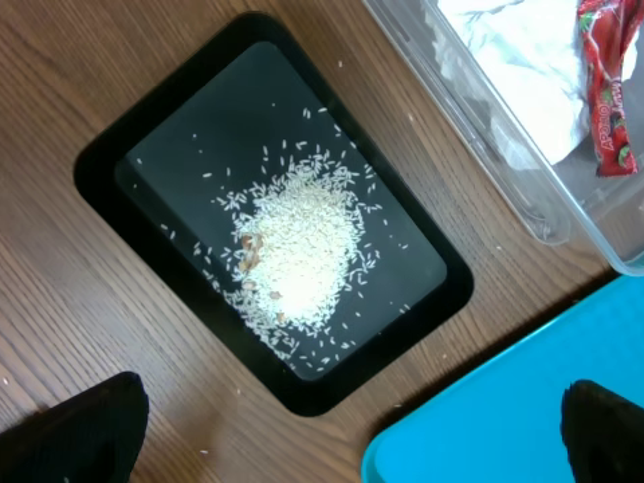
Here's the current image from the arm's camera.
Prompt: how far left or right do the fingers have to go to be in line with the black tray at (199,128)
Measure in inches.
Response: left: 5.0 inches

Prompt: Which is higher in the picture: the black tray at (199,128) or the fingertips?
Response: the black tray at (199,128)

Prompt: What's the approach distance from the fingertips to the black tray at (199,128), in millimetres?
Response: roughly 277 millimetres

